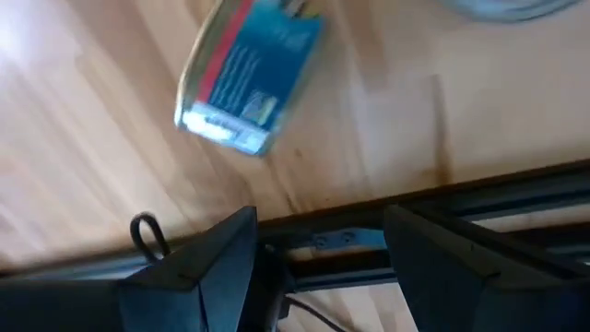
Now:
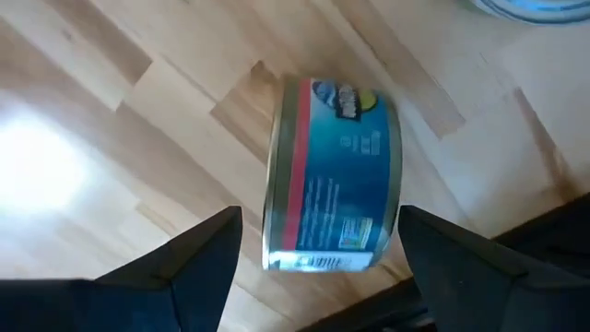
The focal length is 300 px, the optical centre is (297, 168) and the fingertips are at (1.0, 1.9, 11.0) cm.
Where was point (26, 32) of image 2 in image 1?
out of view
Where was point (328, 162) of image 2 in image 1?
[256, 37]
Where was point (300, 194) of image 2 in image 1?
[226, 51]
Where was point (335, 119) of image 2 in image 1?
[277, 6]
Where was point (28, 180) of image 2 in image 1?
out of view
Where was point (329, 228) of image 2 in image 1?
[239, 93]
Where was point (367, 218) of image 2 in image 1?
[272, 96]
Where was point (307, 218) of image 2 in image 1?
[224, 76]
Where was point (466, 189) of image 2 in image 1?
[372, 149]
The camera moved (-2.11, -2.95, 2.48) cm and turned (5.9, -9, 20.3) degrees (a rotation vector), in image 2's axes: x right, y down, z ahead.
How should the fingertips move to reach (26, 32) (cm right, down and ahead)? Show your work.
Same point in image 1: out of view, so can't triangulate
Estimated depth ≈ 16.0 cm
Right of the camera ≈ -14.6 cm
Down from the camera ≈ -7.3 cm
From the fingertips = (right, down, depth) - fingertips = (-14.6, -7.3, 16.0) - (1.0, 1.9, 11.0) = (-15.6, -9.2, 5.0) cm
Would closing now pinch that exact spot? no
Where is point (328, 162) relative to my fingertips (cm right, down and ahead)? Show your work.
Same point in image 1: (256, 37)
Lens distortion: small
With the camera's turn undone = (256, 37) rotated by (-5.9, 9, -20.3) degrees = (268, 87)
Parallax in y = 87 - 162 = -75 px
Pixels from centre = 87 - 168 = -81 px
Depth = (focal length * move down - pixels from centre * move ahead) / parallax = (300 * (-2.95) - (-81) * 2.48) / (-75) = (-885 - (-200.88)) / (-75) = -684.12 / (-75) = 9.1 cm
Right of the camera = (x - centre x) * depth / focal length = (328 - 297) * 9.1 / 300 = 0.9 cm
Down from the camera = (y - centre y) * depth / focal length = (162 - 168) * 9.1 / 300 = -0.2 cm
From the fingertips = (right, down, depth) - fingertips = (0.9, -0.2, 9.1) - (1.0, 1.9, 11.0) = (-0.1, -2.1, -1.9) cm
Would closing now pinch that exact spot? no
